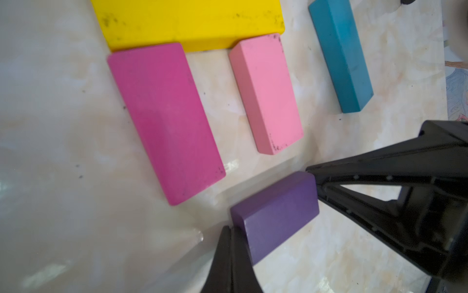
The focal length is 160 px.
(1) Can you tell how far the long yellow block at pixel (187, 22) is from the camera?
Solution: 6.8 centimetres
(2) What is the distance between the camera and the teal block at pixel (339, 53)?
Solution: 12.6 centimetres
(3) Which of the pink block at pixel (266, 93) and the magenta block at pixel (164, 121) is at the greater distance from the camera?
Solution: the pink block
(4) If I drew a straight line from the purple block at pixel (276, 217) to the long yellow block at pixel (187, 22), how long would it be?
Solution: 9.8 centimetres
